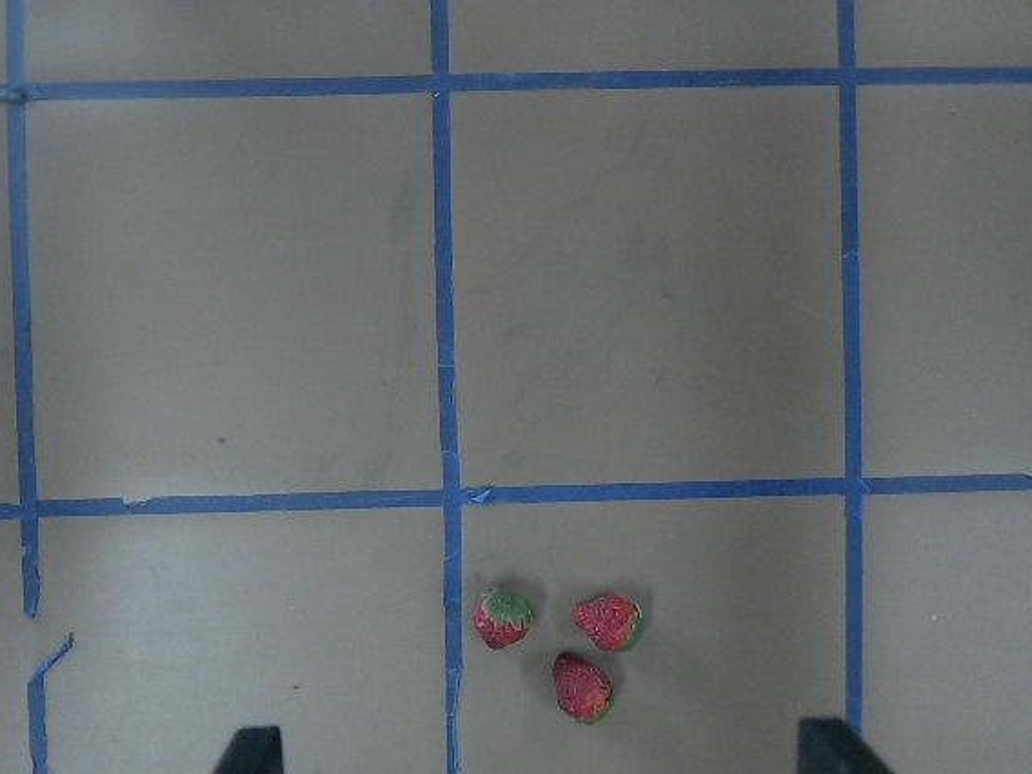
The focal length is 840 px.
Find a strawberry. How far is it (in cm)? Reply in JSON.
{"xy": [607, 618], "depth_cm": 47.0}
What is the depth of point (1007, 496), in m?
0.496
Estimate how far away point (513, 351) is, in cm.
48.8
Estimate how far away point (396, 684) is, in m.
0.496
